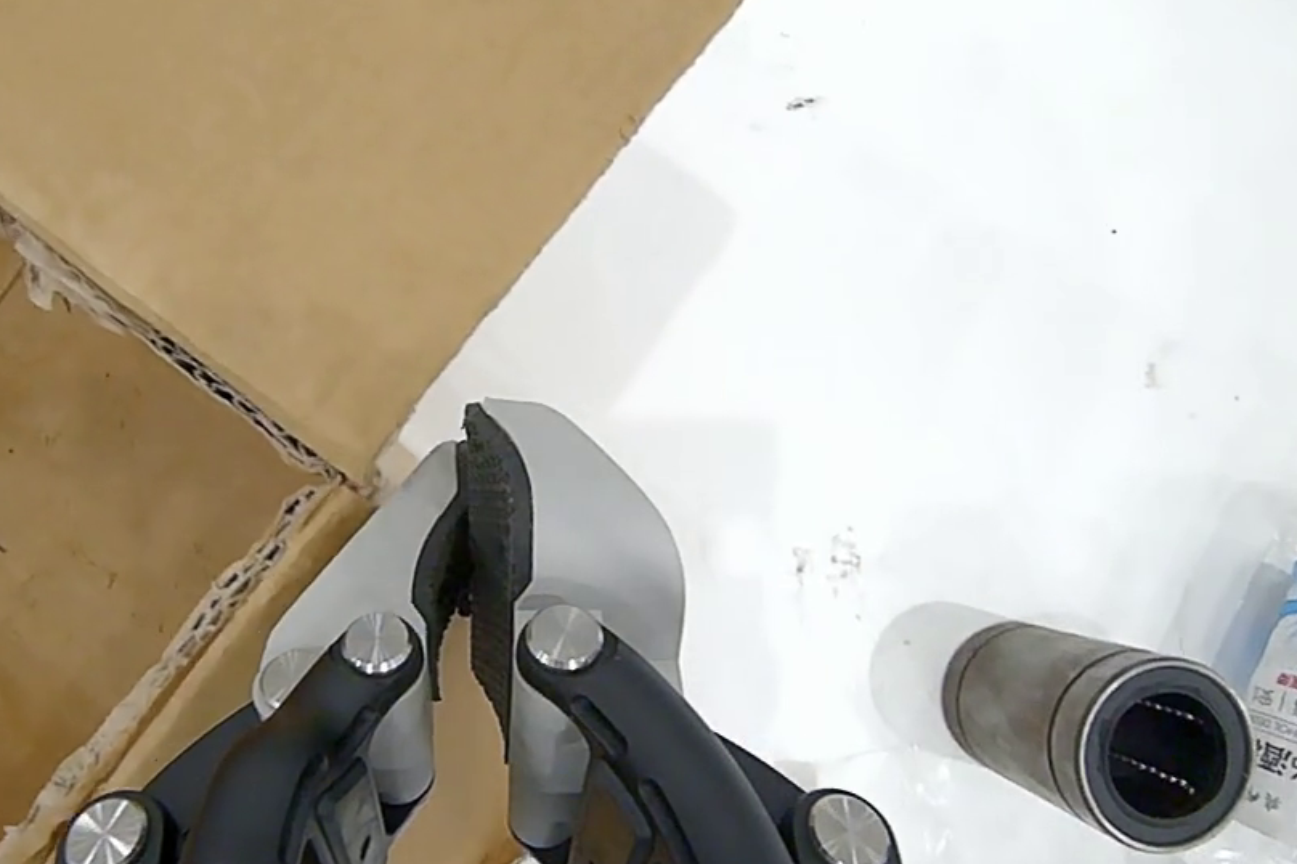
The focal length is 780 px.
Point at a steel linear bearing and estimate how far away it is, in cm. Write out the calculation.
Pixel: (1065, 728)
Endpoints: (1067, 811), (1122, 645)
Size in the image = sqrt((1122 - 1067)**2 + (811 - 645)**2) = 175 px
Physical size ~ 4.8 cm
Distance = focal length * physical size / size in the image = 780 * 4.8 / 175 = 21.4 cm
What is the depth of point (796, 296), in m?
0.284
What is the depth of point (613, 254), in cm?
28.7
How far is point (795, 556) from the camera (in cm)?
27.6
